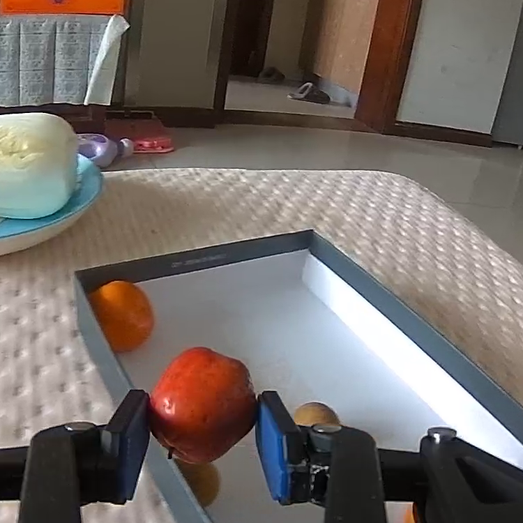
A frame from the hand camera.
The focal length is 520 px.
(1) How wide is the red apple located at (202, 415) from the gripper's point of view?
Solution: approximately 1.1 in
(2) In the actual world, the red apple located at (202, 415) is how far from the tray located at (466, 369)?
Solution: approximately 7.4 in
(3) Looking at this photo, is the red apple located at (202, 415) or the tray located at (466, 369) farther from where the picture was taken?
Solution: the tray
